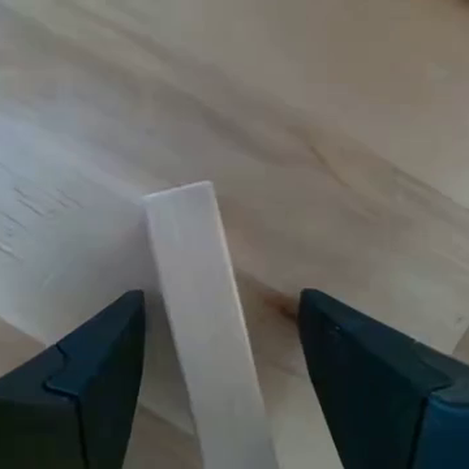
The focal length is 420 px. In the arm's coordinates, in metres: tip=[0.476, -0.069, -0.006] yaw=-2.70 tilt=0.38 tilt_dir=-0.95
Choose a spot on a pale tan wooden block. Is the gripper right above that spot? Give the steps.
Pale tan wooden block: pixel (201, 313)
Spot straight below the gripper: (229, 307)
Offset right in the image ≈ -0.007 m
Offset up in the image ≈ 0.001 m
Image right, in the arm's axes = (cos(yaw), sin(yaw)) = (cos(-2.70), sin(-2.70)) = (-0.904, -0.427)
Image up, in the arm's axes = (-sin(yaw), cos(yaw)) = (0.427, -0.904)
Move = offset right × image right + offset up × image up = -0.007 × (-0.904, -0.427) + 0.001 × (0.427, -0.904) = (0.007, 0.002) m
Goal = tip + move = (0.476, -0.069) + (0.007, 0.002) = (0.483, -0.067) m
Distance to move = √(0.007² + 0.002²) = 0.007 m
Lined up (within 0.02 m)? 0.007 < 0.02, so yes
